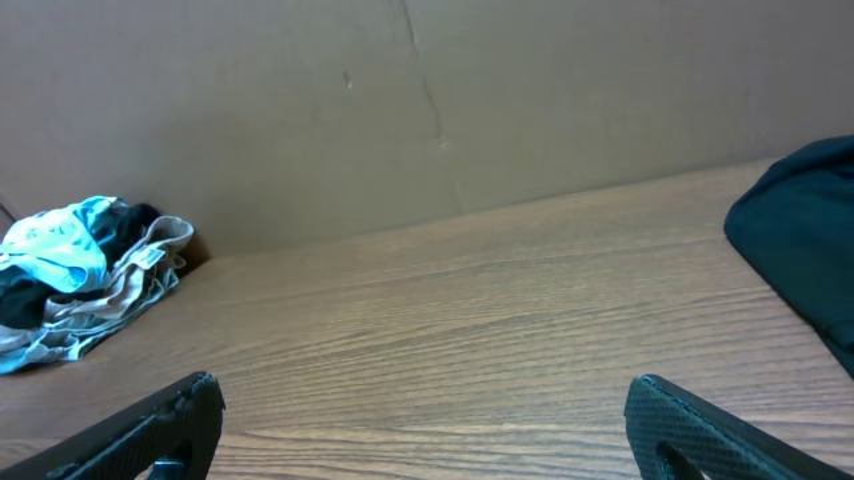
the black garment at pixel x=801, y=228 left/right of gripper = right
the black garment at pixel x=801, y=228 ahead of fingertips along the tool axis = 278 mm
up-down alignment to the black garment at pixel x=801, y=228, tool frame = down by 78 mm
